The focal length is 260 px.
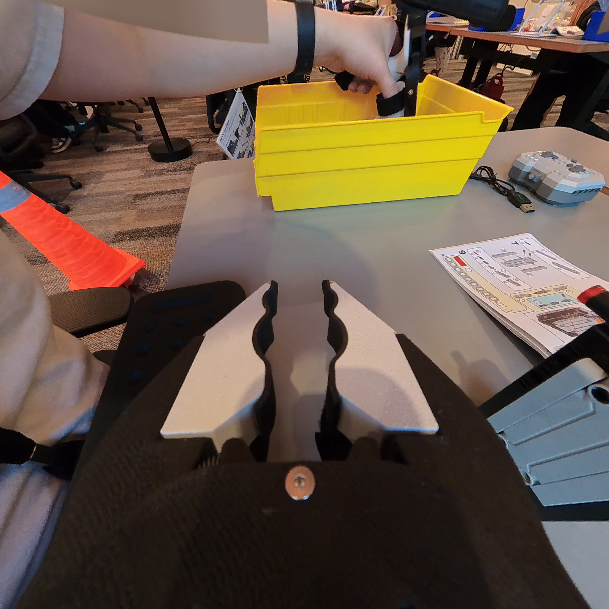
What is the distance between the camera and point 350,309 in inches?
4.23

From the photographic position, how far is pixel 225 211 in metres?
0.355

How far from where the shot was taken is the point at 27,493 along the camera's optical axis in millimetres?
140

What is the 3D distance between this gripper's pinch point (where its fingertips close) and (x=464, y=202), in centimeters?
32.3

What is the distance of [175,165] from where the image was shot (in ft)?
7.291

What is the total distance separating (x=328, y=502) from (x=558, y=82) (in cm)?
300.5

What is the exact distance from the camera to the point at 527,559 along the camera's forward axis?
0.044 meters

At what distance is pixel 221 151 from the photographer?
2389mm

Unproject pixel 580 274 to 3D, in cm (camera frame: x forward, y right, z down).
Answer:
(24.9, 26.9, -2.9)

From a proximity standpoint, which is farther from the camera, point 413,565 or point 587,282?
point 587,282

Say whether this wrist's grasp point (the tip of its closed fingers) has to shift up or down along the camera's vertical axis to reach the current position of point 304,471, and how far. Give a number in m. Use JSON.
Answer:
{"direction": "down", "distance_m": 0.047}

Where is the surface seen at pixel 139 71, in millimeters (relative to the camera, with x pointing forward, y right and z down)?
(282, -182, -257)

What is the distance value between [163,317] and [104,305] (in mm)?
234

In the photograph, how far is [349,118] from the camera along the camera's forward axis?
0.438 m

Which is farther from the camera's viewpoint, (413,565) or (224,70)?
(224,70)

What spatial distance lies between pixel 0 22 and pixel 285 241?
0.269 meters

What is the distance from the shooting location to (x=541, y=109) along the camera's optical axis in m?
2.043

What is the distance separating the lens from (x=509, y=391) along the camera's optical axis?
133 mm

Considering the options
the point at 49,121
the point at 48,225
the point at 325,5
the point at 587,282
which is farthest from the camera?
the point at 49,121

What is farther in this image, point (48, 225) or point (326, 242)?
point (48, 225)

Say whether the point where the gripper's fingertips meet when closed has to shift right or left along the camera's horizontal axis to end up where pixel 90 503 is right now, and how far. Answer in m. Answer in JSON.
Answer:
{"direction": "left", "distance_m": 0.041}

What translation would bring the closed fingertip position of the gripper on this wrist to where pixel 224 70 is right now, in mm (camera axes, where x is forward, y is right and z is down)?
(145, -92, -259)

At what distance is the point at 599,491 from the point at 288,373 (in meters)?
0.160

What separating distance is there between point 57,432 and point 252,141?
149.9cm

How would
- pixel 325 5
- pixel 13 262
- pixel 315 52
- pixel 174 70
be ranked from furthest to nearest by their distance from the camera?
pixel 325 5
pixel 315 52
pixel 174 70
pixel 13 262

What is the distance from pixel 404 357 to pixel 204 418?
62 millimetres

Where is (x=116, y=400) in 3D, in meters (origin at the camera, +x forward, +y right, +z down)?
(0.167, -0.123, 0.063)
